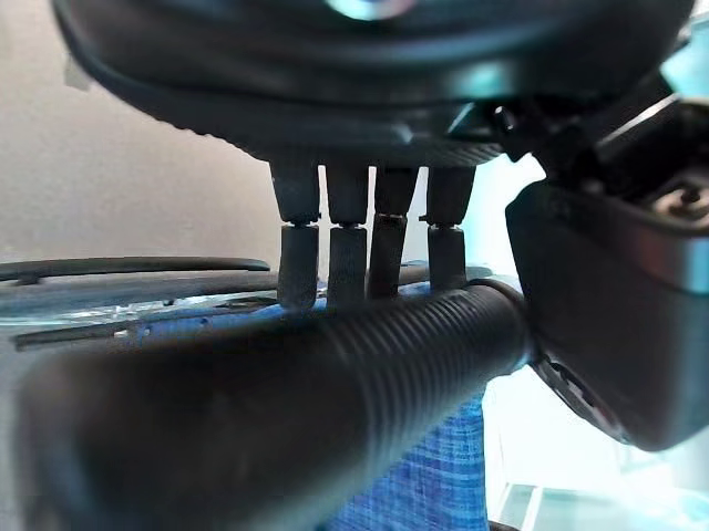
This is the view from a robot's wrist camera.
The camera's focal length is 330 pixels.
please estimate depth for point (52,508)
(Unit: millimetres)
32 millimetres
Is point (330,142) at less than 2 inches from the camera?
no
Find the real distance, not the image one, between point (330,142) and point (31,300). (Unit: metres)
0.240 metres
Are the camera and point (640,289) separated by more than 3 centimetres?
yes
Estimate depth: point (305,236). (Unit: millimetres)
133 millimetres
